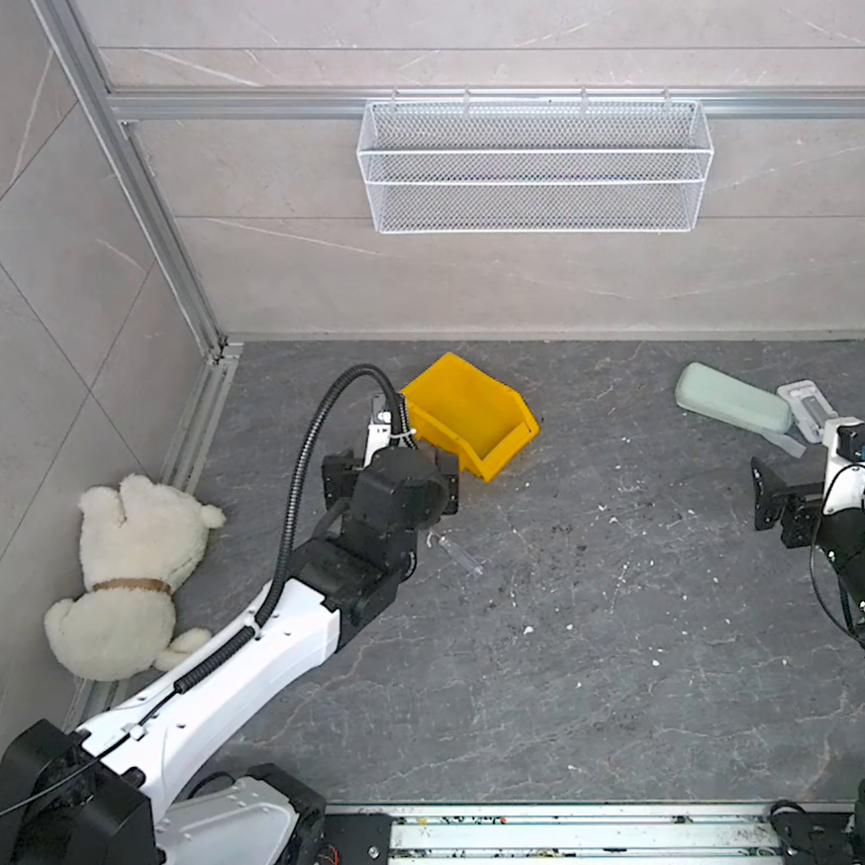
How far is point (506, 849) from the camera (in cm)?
76.3
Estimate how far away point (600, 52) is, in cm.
90.1
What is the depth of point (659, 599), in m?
0.94
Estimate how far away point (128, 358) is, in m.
1.02
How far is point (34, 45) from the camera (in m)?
0.83
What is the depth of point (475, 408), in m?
1.11
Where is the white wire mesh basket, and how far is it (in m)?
(414, 178), 0.958 m
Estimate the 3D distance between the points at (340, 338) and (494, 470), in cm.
40.7
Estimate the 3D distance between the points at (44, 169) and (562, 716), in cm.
88.7
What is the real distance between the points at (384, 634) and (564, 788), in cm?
28.0
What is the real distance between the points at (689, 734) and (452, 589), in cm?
33.5
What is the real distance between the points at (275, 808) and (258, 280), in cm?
80.2
